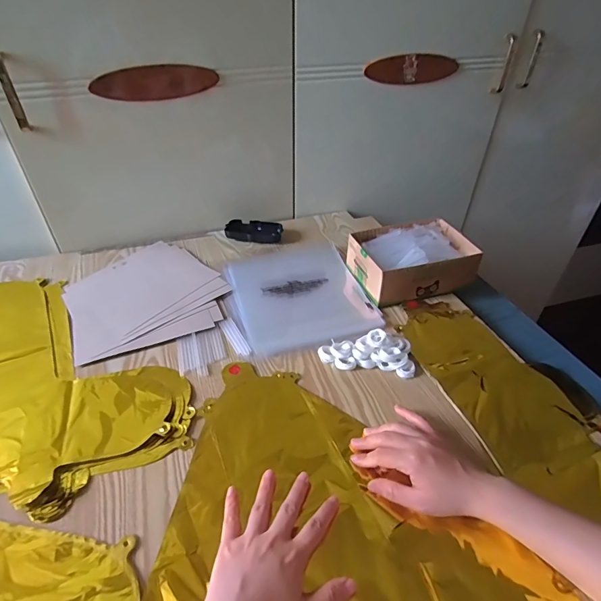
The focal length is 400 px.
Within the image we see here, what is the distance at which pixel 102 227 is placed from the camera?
29.21 inches

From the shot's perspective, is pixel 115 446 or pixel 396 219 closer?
pixel 115 446

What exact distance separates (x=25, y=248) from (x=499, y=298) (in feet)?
3.347

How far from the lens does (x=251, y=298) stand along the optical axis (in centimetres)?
65.9

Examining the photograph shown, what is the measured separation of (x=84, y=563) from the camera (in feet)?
1.195

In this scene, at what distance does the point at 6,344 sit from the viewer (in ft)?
1.855

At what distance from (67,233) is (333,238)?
19.66 inches

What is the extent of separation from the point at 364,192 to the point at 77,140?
76.8 centimetres

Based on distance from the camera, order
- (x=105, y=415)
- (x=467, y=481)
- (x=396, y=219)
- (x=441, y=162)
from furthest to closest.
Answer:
1. (x=396, y=219)
2. (x=441, y=162)
3. (x=105, y=415)
4. (x=467, y=481)

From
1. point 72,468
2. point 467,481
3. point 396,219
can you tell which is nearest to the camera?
point 467,481

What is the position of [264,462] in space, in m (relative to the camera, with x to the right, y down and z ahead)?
(-0.040, 0.181, 0.444)

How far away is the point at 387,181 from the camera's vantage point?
1135mm

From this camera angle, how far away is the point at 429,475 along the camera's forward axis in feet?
1.283

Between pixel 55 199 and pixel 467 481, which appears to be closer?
pixel 467 481

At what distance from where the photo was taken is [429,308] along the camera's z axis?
636mm

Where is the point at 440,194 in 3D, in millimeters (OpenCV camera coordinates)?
(391, -297, 1114)

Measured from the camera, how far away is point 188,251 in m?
0.759

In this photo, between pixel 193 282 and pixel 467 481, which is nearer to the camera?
pixel 467 481

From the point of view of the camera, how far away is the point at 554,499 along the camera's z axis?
437 millimetres

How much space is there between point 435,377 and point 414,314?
11.9cm

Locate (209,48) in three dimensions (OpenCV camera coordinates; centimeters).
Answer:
(-14.9, -41.2, 65.4)

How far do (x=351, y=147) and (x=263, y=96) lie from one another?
16.72 inches

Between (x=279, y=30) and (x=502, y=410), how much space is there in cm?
66.8
